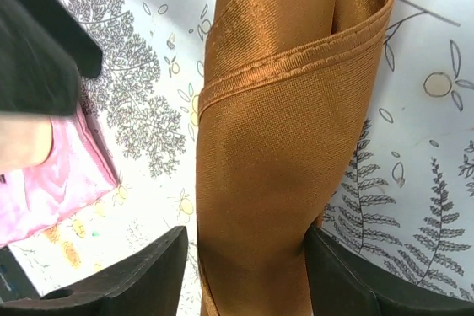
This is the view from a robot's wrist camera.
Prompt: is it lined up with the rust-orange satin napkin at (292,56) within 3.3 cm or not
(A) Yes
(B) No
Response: B

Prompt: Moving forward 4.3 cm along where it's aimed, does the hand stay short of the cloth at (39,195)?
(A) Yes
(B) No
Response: A

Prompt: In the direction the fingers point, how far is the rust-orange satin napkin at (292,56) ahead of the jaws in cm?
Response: 1.1 cm

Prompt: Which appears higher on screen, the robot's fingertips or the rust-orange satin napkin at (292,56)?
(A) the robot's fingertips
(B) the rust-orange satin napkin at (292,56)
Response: B

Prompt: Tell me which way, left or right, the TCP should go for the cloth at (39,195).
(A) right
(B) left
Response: B

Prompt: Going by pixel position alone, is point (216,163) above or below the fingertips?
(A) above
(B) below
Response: A

